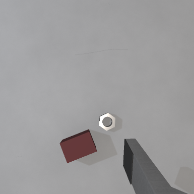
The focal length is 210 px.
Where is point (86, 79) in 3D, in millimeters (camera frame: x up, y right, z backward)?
(23, -14, -272)

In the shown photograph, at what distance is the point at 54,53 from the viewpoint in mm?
272

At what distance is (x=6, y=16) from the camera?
0.888 ft

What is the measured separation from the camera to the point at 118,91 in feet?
0.90

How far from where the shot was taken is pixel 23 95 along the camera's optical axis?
0.27 metres

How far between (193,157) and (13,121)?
23.4 centimetres

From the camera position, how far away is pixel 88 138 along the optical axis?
0.24 m

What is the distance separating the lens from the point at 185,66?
279 millimetres

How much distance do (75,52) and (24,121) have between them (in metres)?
0.11

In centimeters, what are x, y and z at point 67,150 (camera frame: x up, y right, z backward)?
(-6.2, -3.5, -24.0)

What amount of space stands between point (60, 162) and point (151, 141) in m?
0.12

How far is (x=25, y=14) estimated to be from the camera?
0.27 meters

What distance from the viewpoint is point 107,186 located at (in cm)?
26.8
